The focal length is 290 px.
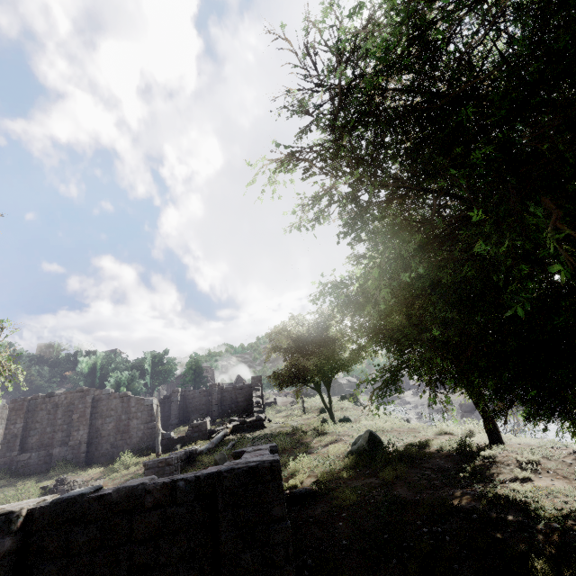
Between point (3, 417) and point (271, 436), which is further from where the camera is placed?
point (3, 417)

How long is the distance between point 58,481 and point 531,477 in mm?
22795

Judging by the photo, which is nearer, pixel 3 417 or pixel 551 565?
pixel 551 565

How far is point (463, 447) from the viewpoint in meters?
12.2

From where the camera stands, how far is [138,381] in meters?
50.8

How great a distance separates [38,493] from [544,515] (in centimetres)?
2203

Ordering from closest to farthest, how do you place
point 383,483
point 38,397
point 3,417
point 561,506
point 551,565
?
1. point 551,565
2. point 561,506
3. point 383,483
4. point 38,397
5. point 3,417

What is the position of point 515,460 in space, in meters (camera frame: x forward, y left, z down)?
(10.59, -8.36, 6.34)

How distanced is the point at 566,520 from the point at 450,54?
979 centimetres

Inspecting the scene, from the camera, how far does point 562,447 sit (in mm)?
11578

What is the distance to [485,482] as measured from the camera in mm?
9180

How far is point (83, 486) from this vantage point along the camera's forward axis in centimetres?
1592

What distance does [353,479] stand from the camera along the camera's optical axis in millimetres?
11219

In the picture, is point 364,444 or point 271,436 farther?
point 271,436

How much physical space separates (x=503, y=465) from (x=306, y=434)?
11637 mm

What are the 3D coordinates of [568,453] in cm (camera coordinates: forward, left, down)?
(1070, -1041, 613)

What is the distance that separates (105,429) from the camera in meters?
23.6

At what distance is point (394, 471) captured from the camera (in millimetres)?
10508

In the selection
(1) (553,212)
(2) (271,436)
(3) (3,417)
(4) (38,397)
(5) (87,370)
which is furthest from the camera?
(5) (87,370)

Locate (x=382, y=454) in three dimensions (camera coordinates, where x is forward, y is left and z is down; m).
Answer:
(11.52, -3.76, 6.68)

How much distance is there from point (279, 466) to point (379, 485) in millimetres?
6353

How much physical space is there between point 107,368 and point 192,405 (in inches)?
1534

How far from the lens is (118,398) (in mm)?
24656
